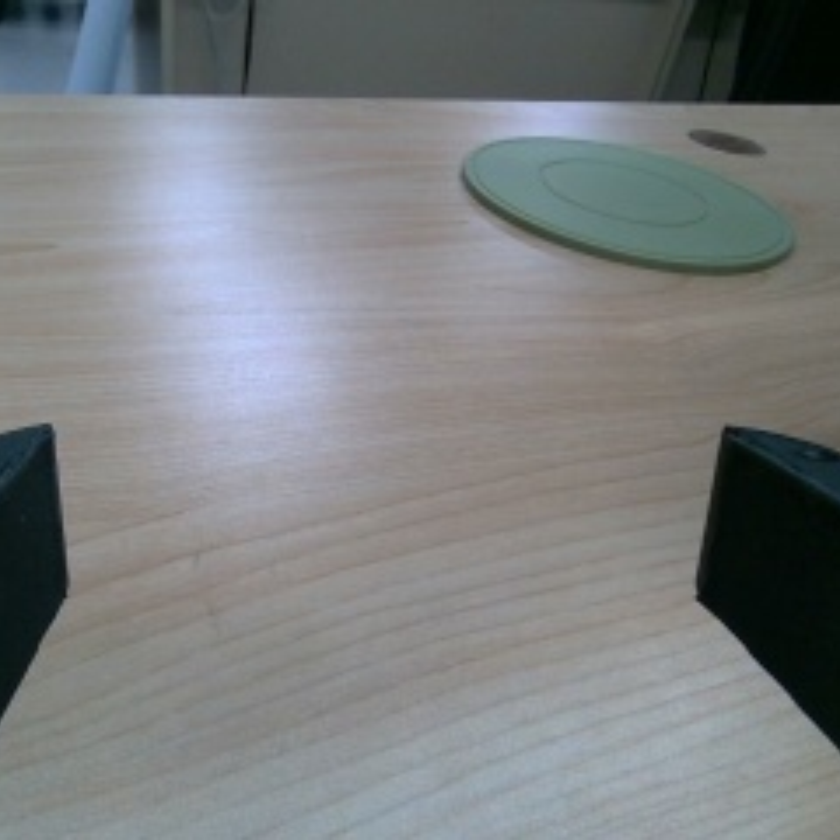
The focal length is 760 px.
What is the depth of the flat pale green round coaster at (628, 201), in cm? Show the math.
Real size ≈ 15.9 cm
Opposite edges: (463, 163), (793, 245)
Size in the image = sqrt((793 - 463)^2 + (245 - 163)^2) = 340 px
Depth = focal length * real size / size in the image = 760 * 15.9 / 340 = 35.5 cm
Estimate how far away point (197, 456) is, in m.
0.200
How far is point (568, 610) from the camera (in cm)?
17.2
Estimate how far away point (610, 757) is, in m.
0.145
